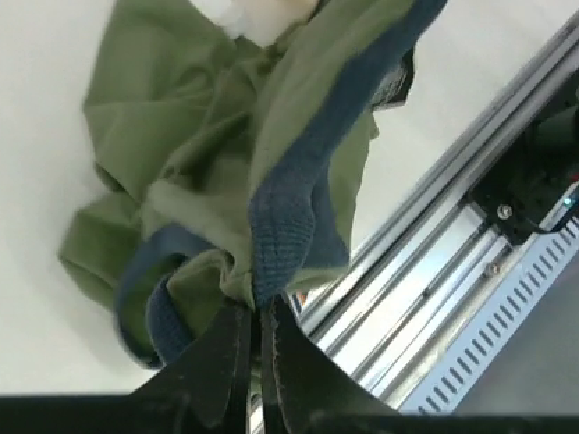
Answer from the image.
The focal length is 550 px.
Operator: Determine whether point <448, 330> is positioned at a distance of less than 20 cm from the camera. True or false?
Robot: False
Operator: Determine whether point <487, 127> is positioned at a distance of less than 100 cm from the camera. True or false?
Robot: True
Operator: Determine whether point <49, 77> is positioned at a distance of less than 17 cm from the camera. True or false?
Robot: False
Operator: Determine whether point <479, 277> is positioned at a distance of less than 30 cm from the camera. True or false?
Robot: False
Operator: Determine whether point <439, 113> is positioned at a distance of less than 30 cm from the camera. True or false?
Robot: False
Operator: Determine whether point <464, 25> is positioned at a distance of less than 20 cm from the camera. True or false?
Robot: False
